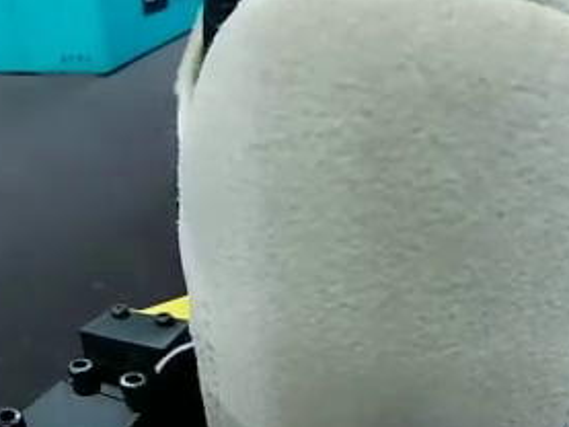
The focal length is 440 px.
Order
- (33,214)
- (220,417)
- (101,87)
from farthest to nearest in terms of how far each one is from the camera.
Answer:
(101,87) → (33,214) → (220,417)

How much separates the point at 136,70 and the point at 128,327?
1.280 ft

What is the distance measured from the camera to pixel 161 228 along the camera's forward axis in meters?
0.21

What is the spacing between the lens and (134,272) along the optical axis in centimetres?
18.3

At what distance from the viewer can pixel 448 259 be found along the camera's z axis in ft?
0.14

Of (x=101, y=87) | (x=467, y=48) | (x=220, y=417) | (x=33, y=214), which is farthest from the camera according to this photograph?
(x=101, y=87)

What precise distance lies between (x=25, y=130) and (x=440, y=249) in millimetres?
360

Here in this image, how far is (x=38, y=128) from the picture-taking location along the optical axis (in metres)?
0.31

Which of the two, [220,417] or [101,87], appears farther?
[101,87]

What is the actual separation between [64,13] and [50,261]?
31.6cm

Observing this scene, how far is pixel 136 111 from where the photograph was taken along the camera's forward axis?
1.073 ft

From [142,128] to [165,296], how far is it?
0.554 ft

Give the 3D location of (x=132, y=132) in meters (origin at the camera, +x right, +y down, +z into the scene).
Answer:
(-0.111, -0.052, 0.296)

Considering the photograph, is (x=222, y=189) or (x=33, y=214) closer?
(x=222, y=189)

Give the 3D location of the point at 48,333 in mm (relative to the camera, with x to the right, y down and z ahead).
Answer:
(-97, 52, 153)

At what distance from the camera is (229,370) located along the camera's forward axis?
58 mm

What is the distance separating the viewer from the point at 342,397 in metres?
0.05

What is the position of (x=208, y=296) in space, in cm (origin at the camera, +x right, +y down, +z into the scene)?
(-1.1, 1.2, 6.0)

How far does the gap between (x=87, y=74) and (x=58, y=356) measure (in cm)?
35.6

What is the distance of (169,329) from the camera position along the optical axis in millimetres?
82

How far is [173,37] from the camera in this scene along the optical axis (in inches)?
20.14

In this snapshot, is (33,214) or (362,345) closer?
(362,345)

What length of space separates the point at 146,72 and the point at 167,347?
0.39m
